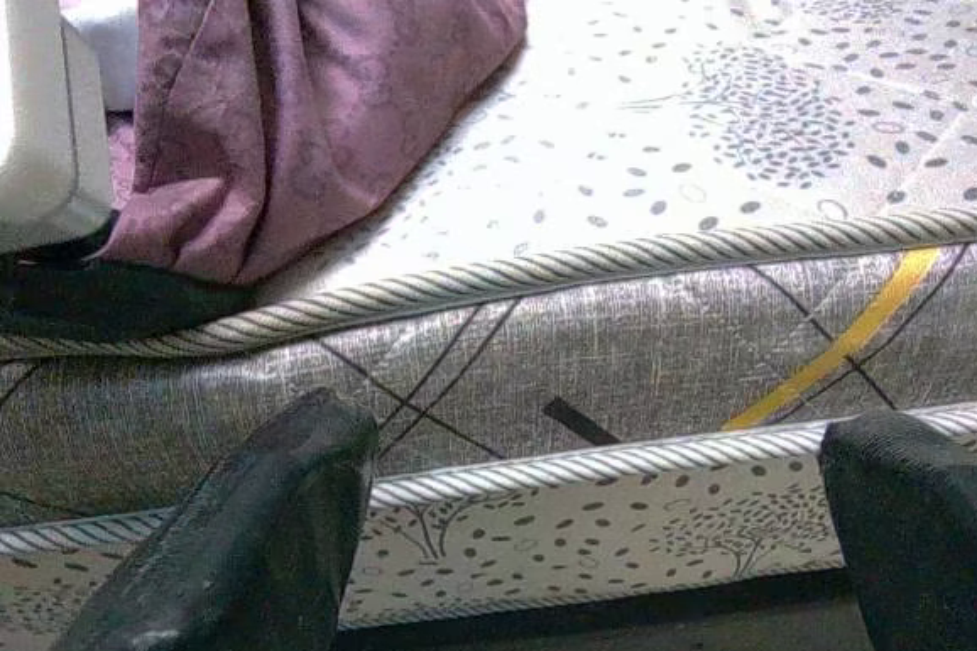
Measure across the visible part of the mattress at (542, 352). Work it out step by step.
Physical size ≈ 26.7 cm
Edge pixels: (512, 64), (569, 600)
Size in pixels = √((569 − 512)² + (600 − 64)²) = 539 px
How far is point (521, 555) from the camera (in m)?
0.31
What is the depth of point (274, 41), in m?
0.22
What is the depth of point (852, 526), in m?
0.09
